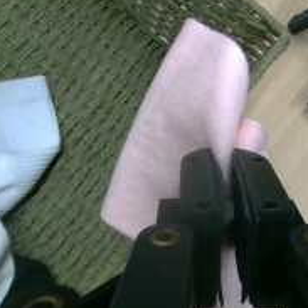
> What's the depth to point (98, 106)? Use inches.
12.1 in.
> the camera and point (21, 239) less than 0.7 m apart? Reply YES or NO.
YES.
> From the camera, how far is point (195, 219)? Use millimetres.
74 mm.
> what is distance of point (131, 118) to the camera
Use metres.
0.312 m.
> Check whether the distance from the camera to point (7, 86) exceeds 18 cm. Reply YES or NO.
YES.
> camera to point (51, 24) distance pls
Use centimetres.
31.5 cm.
